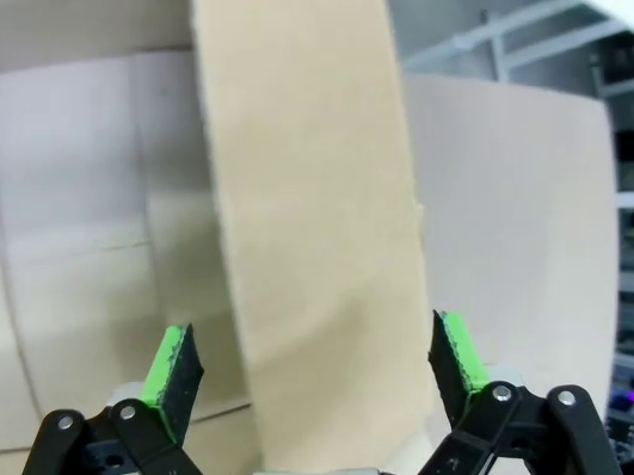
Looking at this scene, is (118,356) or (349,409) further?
(118,356)

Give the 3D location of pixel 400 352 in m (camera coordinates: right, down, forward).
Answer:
(0.038, 0.052, 0.191)

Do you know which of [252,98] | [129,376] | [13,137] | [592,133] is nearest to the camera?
[252,98]

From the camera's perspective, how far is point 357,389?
170 millimetres

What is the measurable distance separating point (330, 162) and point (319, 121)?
16mm

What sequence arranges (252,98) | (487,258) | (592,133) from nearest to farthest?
(252,98) → (487,258) → (592,133)

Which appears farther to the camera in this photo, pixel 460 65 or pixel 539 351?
pixel 460 65

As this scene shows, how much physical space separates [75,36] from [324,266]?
177 millimetres

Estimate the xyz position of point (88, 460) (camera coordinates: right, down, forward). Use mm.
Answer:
(-57, 57, 89)

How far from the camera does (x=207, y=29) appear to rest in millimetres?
120

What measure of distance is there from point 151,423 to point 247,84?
101mm

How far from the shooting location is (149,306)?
25.2 cm

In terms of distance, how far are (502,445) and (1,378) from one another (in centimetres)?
26.8

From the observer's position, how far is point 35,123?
21.7 cm

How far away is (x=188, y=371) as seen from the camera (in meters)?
0.130

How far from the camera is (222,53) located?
123mm

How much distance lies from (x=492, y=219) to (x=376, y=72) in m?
0.250

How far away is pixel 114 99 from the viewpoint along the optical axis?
0.780 ft

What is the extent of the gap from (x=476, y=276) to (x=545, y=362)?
0.547 ft

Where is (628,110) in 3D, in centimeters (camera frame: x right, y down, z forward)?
(189.0, -75.3, 207.9)

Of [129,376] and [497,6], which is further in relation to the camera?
[497,6]

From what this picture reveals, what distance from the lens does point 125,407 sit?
0.334 ft

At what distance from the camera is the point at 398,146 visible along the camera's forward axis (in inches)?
7.80
